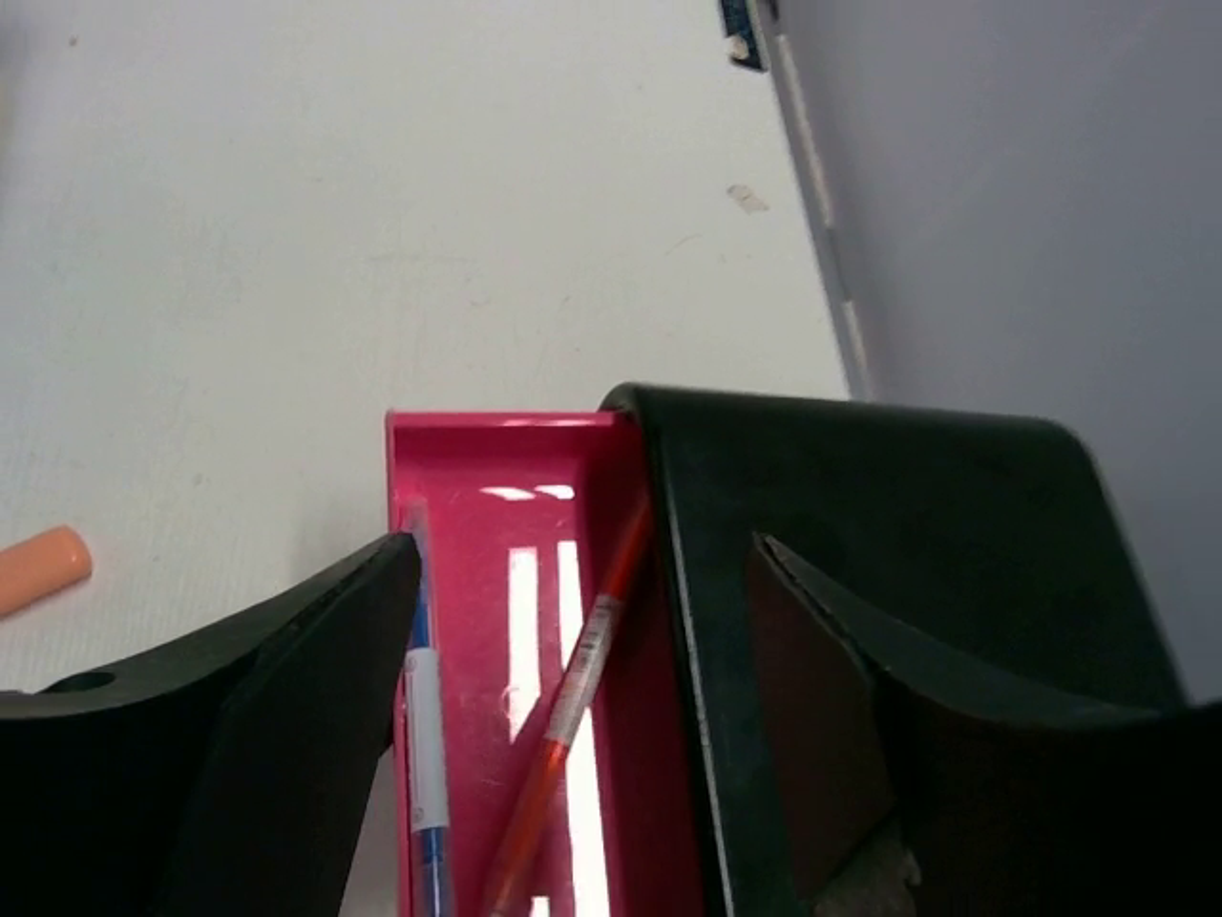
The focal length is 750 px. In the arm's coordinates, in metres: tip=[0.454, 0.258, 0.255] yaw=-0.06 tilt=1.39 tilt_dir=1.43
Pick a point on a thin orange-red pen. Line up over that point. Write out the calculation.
Thin orange-red pen: pixel (516, 854)
Where the gripper would land: (411, 724)
Gap right in the picture ≈ 0.017 m
Gap up in the picture ≈ -0.054 m
Picture right, in the arm's axes = (cos(yaw), sin(yaw)) = (cos(-0.06), sin(-0.06)) = (0.998, -0.060)
Picture up, in the arm's axes = (-sin(yaw), cos(yaw)) = (0.060, 0.998)
Move = gap right * picture right + gap up * picture up = 0.017 * (0.998, -0.060) + (-0.054) * (0.060, 0.998) = (0.014, -0.055) m
New position = tip + move = (0.454, 0.258) + (0.014, -0.055) = (0.468, 0.203) m
Length of the move = sqrt(0.014^2 + (-0.055)^2) = 0.057 m
Lined up to begin with (within 0.02 m)? 0.057 >= 0.02, so no
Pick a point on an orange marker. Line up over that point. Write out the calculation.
Orange marker: pixel (44, 564)
Where the gripper would land: (411, 724)
Gap right in the picture ≈ -0.156 m
Gap up in the picture ≈ 0.051 m
Picture right, in the arm's axes = (cos(yaw), sin(yaw)) = (cos(-0.06), sin(-0.06)) = (0.998, -0.060)
Picture up, in the arm's axes = (-sin(yaw), cos(yaw)) = (0.060, 0.998)
Move = gap right * picture right + gap up * picture up = -0.156 * (0.998, -0.060) + 0.051 * (0.060, 0.998) = (-0.153, 0.060) m
New position = tip + move = (0.454, 0.258) + (-0.153, 0.060) = (0.301, 0.318) m
Length of the move = sqrt((-0.153)^2 + 0.060^2) = 0.164 m
Lined up to begin with (within 0.02 m)? 0.164 >= 0.02, so no
